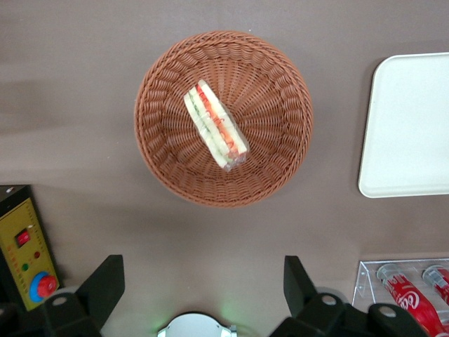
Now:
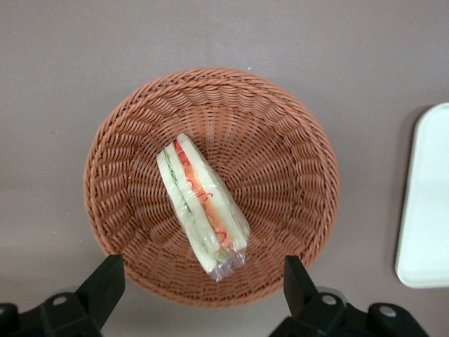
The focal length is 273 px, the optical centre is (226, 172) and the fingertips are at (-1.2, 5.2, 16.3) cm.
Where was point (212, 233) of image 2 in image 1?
[224, 143]
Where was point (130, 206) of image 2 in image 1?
[164, 136]
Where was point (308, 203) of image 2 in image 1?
[292, 131]
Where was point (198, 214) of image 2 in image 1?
[215, 132]
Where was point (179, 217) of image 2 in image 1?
[202, 135]
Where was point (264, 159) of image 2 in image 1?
[260, 98]
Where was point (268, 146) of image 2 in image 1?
[263, 89]
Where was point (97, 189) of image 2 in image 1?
[143, 120]
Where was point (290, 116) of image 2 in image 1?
[278, 65]
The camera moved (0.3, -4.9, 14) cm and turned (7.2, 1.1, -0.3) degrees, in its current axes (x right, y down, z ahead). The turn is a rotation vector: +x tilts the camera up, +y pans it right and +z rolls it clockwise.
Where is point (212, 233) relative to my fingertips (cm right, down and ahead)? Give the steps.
Same point in image 1: (224, 143)
Lens distortion: small
Without the rotation = (224, 143) rotated by (-7.2, -1.1, 0.3) degrees = (219, 177)
Shift in y = 177 - 233 = -56 px
Pixels from centre = 177 - 172 = 5 px
Depth = (focal length * move down - pixels from centre * move ahead) / shift = (273 * (-4.9) - 5 * 14) / (-56) = (-1337.7 - 70) / (-56) = -1407.7 / (-56) = 25.1 cm
Right of the camera = (x - centre x) * depth / focal length = (212 - 226) * 25.1 / 273 = -1.3 cm
Down from the camera = (y - centre y) * depth / focal length = (233 - 172) * 25.1 / 273 = 5.6 cm
From the fingertips = (right, down, depth) - fingertips = (-1.3, 5.6, 25.1) - (-1.2, 5.2, 16.3) = (-0.1, 0.4, 8.8) cm
Between the fingers? no
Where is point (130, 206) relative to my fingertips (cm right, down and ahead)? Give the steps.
Same point in image 1: (164, 136)
Lens distortion: small
Without the rotation = (164, 136) rotated by (-7.2, -1.1, 0.3) degrees = (159, 170)
Shift in y = 170 - 206 = -36 px
Pixels from centre = 170 - 172 = -2 px
Depth = (focal length * move down - pixels from centre * move ahead) / shift = (273 * (-4.9) - (-2) * 14) / (-36) = (-1337.7 - (-28)) / (-36) = -1309.7 / (-36) = 36.4 cm
Right of the camera = (x - centre x) * depth / focal length = (130 - 226) * 36.4 / 273 = -12.8 cm
Down from the camera = (y - centre y) * depth / focal length = (206 - 172) * 36.4 / 273 = 4.5 cm
From the fingertips = (right, down, depth) - fingertips = (-12.8, 4.5, 36.4) - (-1.2, 5.2, 16.3) = (-11.6, -0.7, 20.1) cm
Between the fingers? no
